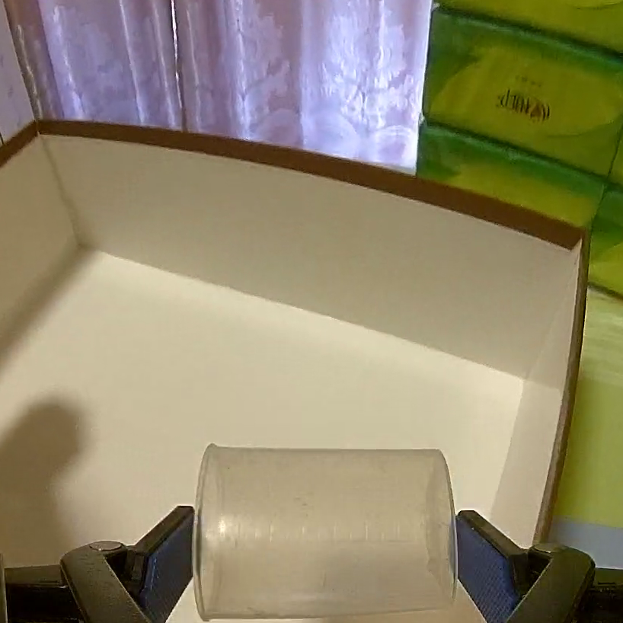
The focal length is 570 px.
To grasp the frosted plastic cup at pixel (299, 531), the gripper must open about 4 centimeters.
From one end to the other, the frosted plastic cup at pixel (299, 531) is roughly 6 centimeters.
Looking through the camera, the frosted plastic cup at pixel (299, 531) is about 13 centimeters away.
